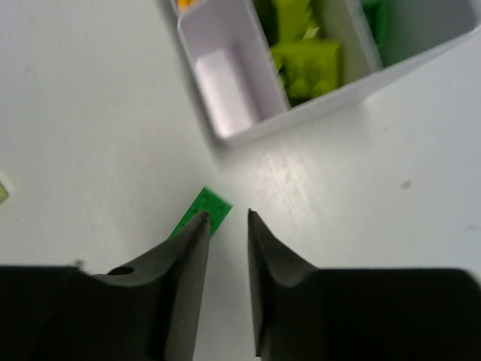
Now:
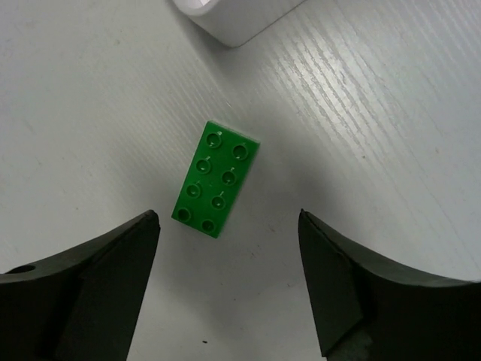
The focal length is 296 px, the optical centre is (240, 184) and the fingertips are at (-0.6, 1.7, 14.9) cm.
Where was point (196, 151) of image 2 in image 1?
[193, 203]
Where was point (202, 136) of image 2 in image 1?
[198, 195]
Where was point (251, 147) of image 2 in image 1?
[227, 207]
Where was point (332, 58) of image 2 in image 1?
[283, 166]
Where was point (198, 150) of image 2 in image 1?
[194, 203]
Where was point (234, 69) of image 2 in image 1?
[226, 160]
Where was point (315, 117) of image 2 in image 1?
[268, 197]
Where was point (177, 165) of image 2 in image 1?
[178, 209]
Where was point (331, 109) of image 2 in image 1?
[277, 194]
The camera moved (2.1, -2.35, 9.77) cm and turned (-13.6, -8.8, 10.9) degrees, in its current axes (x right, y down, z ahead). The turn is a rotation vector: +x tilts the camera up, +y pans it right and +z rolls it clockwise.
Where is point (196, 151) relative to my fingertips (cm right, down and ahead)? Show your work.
Match in image 1: (193, 203)
Lens distortion: small
Without the rotation = (193, 203) rotated by (13.6, 8.8, -10.9) degrees = (236, 137)
Shift in x = 236 - 196 = 40 px
Pixels from centre = 236 - 240 = -4 px
Depth = (focal length · move right - pixels from centre · move ahead) / shift = (296 · 2.1 - (-4) · 9.77) / 40 = (621.6 - (-39.08)) / 40 = 660.68 / 40 = 16.5 cm
Right of the camera = (x - centre x) · depth / focal length = (196 - 240) · 16.5 / 296 = -2.5 cm
Down from the camera = (y - centre y) · depth / focal length = (151 - 184) · 16.5 / 296 = -1.8 cm
Offset = (right, down, depth) - fingertips = (-2.5, -1.8, 16.5) - (-0.6, 1.7, 14.9) = (-1.9, -3.5, 1.6) cm
If I closed now, would that point be between the fingertips? no
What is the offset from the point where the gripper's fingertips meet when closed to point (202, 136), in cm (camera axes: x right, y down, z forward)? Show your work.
Match in image 1: (198, 195)
Lens distortion: small
Without the rotation = (198, 195) rotated by (13.6, 8.8, -10.9) degrees = (239, 128)
Shift in x = 239 - 202 = 37 px
Pixels from centre = 239 - 240 = -1 px
Depth = (focal length · move right - pixels from centre · move ahead) / shift = (296 · 2.1 - (-1) · 9.77) / 37 = (621.6 - (-9.77)) / 37 = 631.37 / 37 = 17.1 cm
Right of the camera = (x - centre x) · depth / focal length = (202 - 240) · 17.1 / 296 = -2.2 cm
Down from the camera = (y - centre y) · depth / focal length = (136 - 184) · 17.1 / 296 = -2.8 cm
Offset = (right, down, depth) - fingertips = (-2.2, -2.8, 17.1) - (-0.6, 1.7, 14.9) = (-1.6, -4.5, 2.2) cm
If I closed now, would that point be between the fingertips? no
